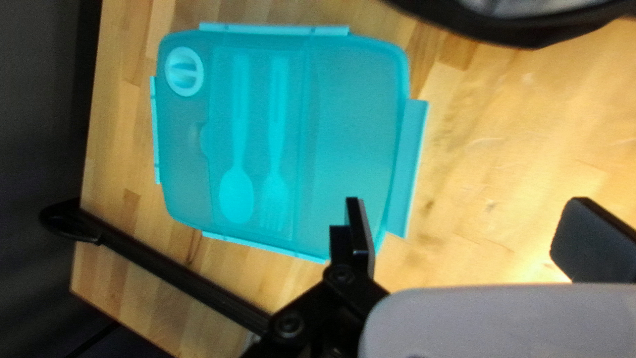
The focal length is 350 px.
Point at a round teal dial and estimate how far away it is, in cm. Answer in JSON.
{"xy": [184, 71], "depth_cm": 29.1}
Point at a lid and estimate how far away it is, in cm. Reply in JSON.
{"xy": [344, 119], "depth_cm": 26.0}
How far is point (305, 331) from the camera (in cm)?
9.3
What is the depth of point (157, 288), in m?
0.49
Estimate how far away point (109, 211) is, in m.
0.48
